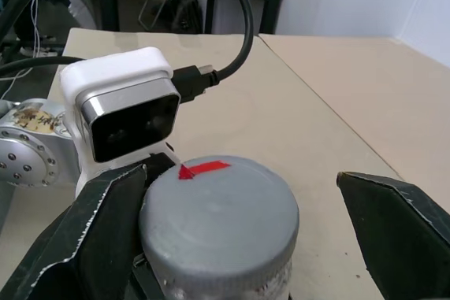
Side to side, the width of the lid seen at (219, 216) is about 1.8 inches.
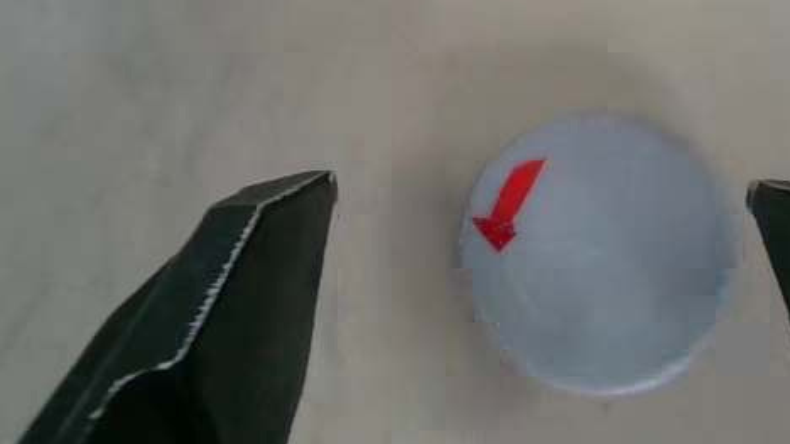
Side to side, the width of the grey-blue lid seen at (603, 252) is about 1.9 inches.
